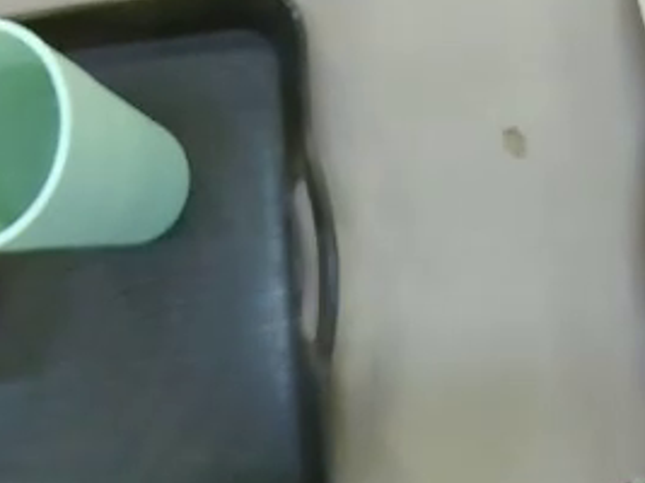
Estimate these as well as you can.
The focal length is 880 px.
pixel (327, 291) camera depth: 43cm.
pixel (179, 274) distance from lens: 44cm.
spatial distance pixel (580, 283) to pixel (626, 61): 12cm.
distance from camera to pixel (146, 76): 44cm.
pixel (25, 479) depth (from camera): 44cm.
